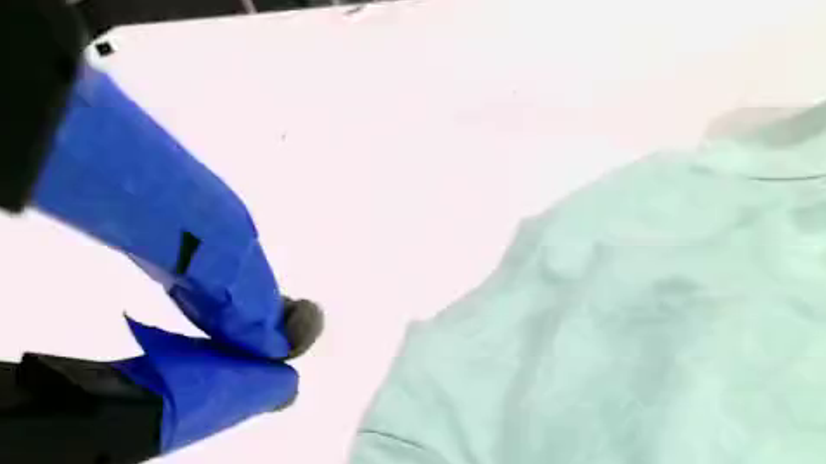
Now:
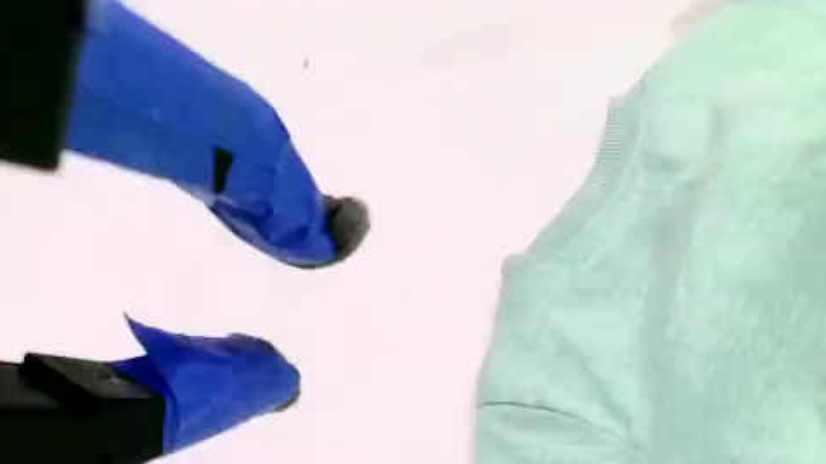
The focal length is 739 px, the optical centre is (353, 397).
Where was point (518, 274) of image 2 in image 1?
[417, 336]
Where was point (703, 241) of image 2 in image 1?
[565, 338]
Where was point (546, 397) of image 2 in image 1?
[418, 436]
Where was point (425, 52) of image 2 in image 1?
[388, 152]
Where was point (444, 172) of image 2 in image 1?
[380, 246]
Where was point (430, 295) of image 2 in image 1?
[343, 340]
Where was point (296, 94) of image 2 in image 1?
[272, 159]
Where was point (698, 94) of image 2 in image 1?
[586, 230]
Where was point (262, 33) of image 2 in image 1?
[255, 104]
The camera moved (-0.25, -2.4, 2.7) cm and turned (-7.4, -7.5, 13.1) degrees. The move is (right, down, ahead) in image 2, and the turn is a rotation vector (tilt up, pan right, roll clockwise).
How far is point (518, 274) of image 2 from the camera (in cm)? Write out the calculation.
In image 1: (417, 336)
Lens distortion: too large to triangulate
Depth ≈ 21.8 cm
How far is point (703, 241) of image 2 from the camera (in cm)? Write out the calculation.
In image 1: (565, 338)
Lens distortion: too large to triangulate
Depth ≈ 19.2 cm
